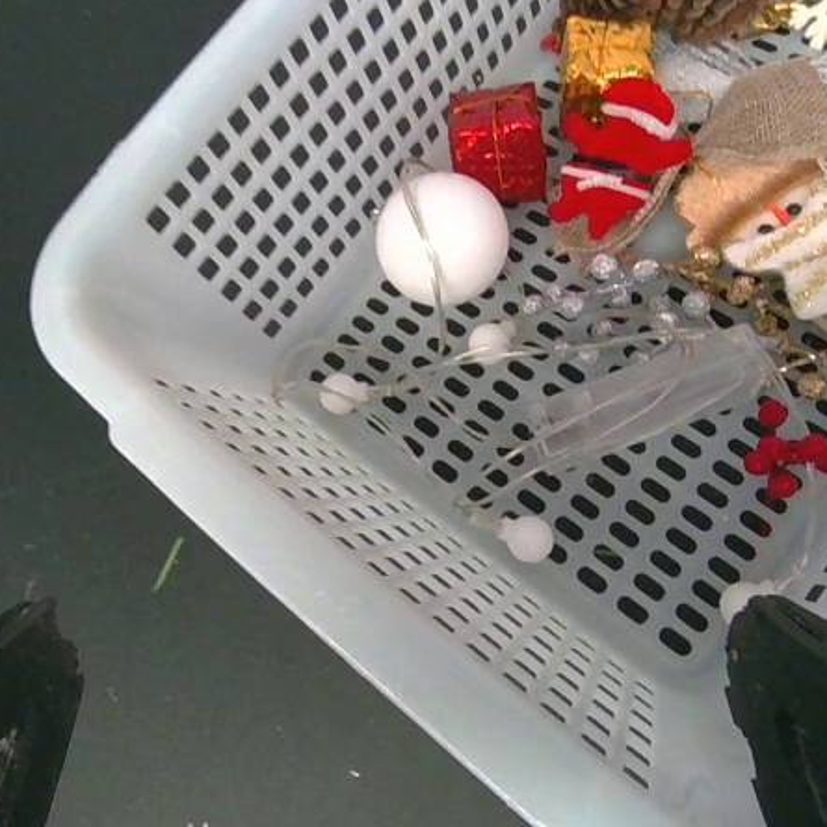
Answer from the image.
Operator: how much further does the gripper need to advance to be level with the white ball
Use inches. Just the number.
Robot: 6.9
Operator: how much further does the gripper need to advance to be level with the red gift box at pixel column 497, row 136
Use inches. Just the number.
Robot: 8.0
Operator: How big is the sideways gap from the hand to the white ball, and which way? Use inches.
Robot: 0.6 to the right
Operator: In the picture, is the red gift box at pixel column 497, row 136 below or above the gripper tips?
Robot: above
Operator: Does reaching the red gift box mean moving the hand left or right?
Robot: right
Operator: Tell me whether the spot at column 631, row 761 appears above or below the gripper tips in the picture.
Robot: below
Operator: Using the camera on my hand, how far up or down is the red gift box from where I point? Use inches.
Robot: 1.5 up
